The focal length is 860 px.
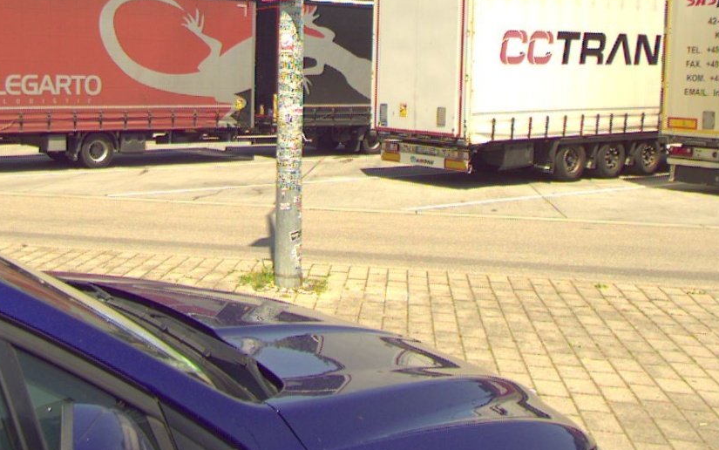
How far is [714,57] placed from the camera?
55.6 feet

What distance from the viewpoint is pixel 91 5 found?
1765 centimetres

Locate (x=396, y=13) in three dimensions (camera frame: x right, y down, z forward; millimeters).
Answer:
(705, -4075, 17443)

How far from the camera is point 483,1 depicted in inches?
649

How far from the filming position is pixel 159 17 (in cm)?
1886

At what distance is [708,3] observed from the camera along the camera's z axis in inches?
664

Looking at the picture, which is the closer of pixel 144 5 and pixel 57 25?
pixel 57 25

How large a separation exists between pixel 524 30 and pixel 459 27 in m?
1.72

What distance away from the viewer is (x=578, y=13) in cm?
1834

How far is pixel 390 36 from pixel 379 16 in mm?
487

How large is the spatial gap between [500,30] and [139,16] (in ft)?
25.4

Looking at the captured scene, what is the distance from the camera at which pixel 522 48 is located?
57.1 ft

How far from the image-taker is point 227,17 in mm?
20109

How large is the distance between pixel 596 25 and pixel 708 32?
2.39 m

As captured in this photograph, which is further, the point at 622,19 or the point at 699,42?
the point at 622,19

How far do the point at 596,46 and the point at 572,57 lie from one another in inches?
34.1

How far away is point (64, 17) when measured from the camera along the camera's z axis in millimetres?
17296

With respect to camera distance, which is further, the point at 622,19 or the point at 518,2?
the point at 622,19

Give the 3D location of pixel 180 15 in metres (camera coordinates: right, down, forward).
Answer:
(-4.12, -4.63, 19.23)

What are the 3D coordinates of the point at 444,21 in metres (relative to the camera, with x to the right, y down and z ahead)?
(1.52, -3.67, 16.46)

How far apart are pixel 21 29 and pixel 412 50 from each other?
8.04 m
